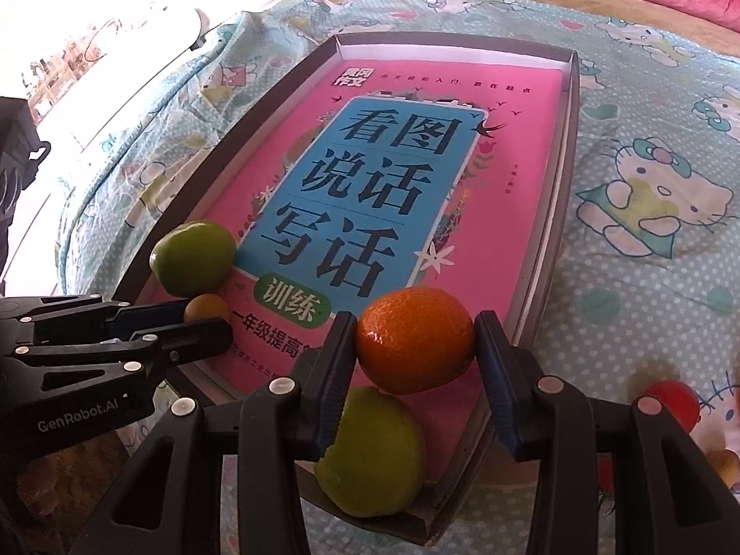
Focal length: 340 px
Width-wise, the tangerine comes in at 4.0 centimetres.
From where the picture was taken, the tangerine is about 10.1 centimetres away.
